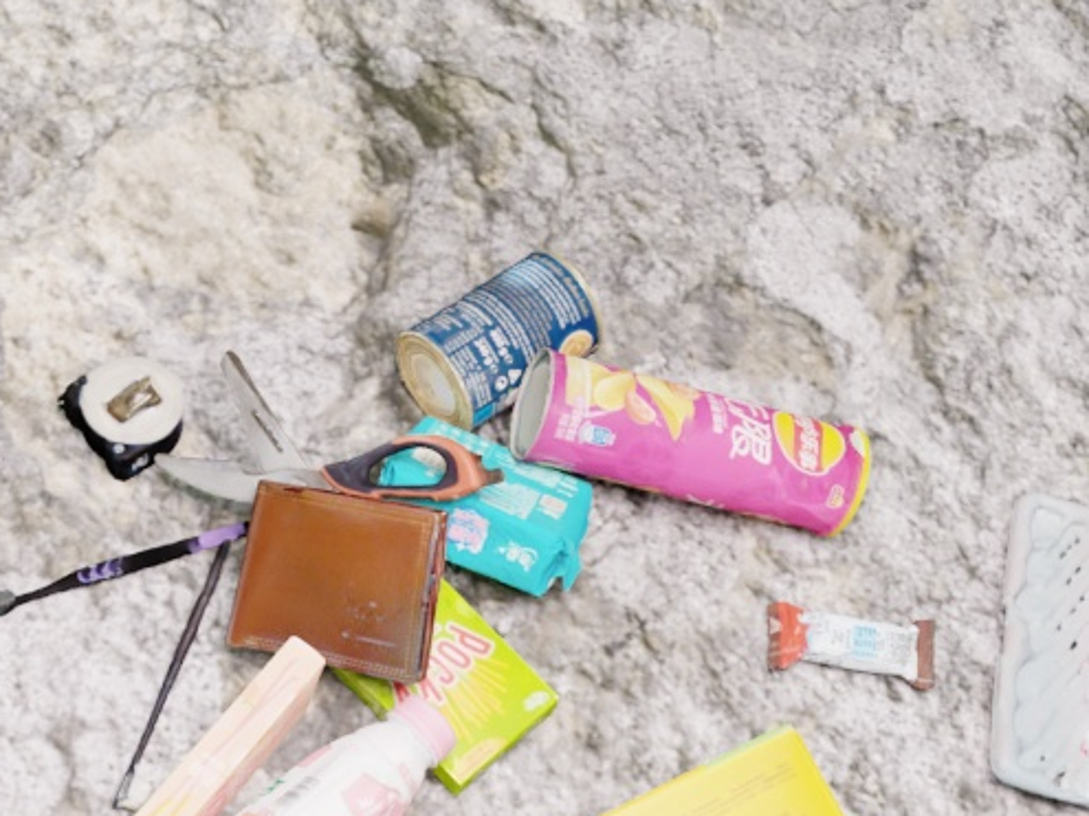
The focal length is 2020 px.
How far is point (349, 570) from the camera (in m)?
1.127
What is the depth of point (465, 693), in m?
1.182
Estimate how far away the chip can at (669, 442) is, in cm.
122.9
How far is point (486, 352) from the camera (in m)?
1.222
